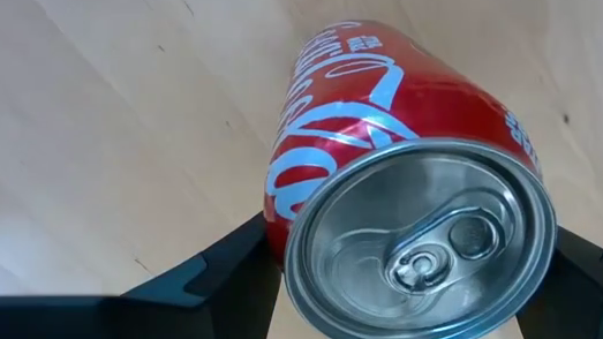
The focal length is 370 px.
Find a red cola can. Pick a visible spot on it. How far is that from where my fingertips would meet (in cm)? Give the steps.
Where the fingertips would meet: pixel (379, 222), depth ≈ 11.0 cm
Red cola can: pixel (412, 220), depth ≈ 7.3 cm
Forward = object depth - fingertip depth = 7.3 - 11.0 = -3.7 cm
Right of the fingertips ≈ 0.3 cm
Down from the fingertips ≈ -0.7 cm
Straight-line distance = sqrt(forward^2 + right^2 + down^2) = sqrt((-3.7)^2 + 0.3^2 + (-0.7)^2) = 3.8 cm
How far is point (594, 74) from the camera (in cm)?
17.5
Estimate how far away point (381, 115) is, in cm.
6.7
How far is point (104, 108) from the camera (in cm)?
18.2
